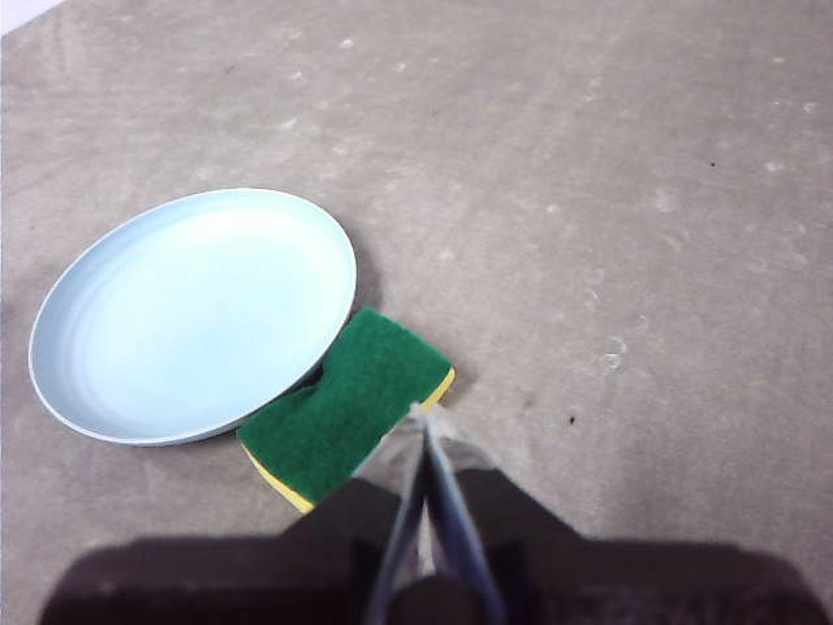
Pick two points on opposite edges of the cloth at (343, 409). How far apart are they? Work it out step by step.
True size ≈ 10.2 cm
Endpoints: (269, 482), (418, 336)
Size in the image = √((418 − 269)² + (482 − 336)²) = 209 px
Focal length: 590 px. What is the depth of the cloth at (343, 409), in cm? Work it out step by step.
Distance from the camera = focal length × true size / size in the image = 590 × 10.2 / 209 = 28.8 cm
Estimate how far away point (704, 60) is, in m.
0.511
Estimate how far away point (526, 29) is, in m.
0.578
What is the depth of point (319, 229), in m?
0.397
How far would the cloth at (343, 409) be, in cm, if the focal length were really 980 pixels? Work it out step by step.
Distance from the camera = focal length × true size / size in the image = 980 × 10.2 / 209 = 47.8 cm
